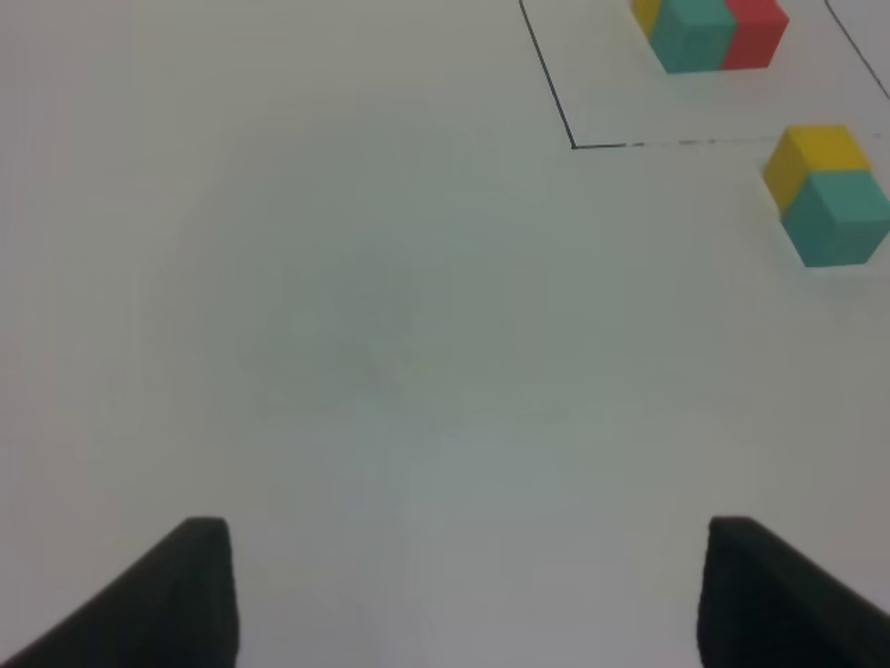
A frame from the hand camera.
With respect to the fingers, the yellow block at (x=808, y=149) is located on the right.
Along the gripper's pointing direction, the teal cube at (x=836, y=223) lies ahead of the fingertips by 34.1 cm.
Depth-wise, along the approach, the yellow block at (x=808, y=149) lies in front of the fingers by 38.9 cm.
